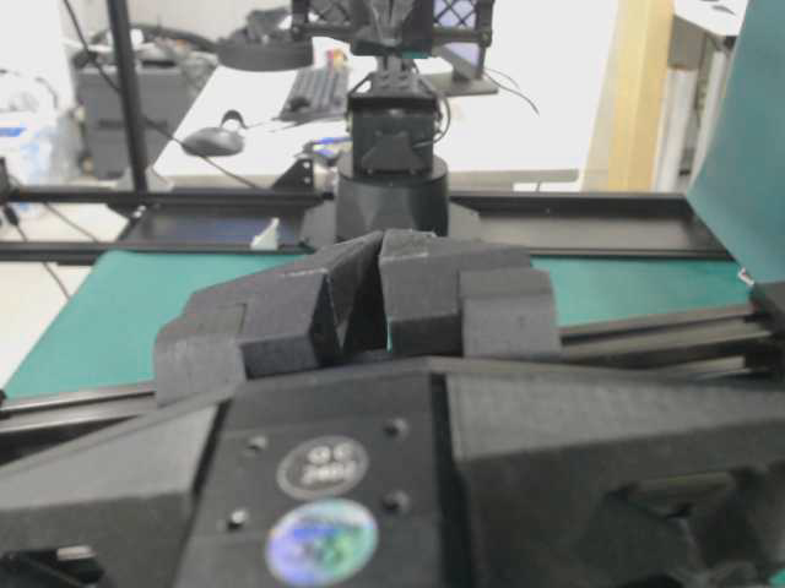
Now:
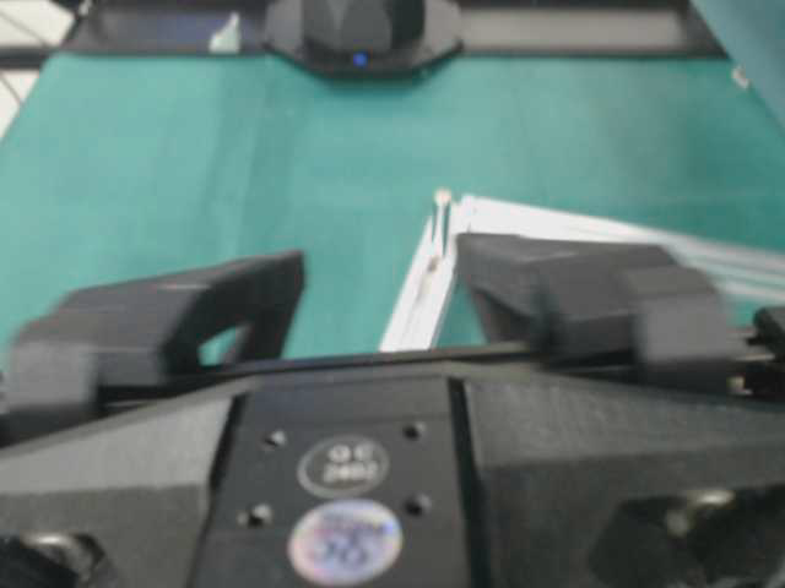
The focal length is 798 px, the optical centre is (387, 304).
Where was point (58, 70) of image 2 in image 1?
[111, 263]
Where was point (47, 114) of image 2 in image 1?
[98, 299]
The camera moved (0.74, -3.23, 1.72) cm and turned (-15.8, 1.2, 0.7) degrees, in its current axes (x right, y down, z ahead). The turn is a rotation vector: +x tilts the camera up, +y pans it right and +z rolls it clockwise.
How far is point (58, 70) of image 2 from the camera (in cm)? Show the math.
Match in image 1: (111, 263)
Lens distortion: small
Corrected for the turn = (111, 263) rotated by (15.8, -1.2, -0.7) degrees = (75, 36)
Shift in y = 36 - 70 = -34 px
Pixels from centre = 36 - 304 = -268 px
Depth = (focal length * move down - pixels from centre * move ahead) / shift = (798 * (-3.23) - (-268) * 1.72) / (-34) = (-2577.54 - (-460.96)) / (-34) = -2116.58 / (-34) = 62.3 cm
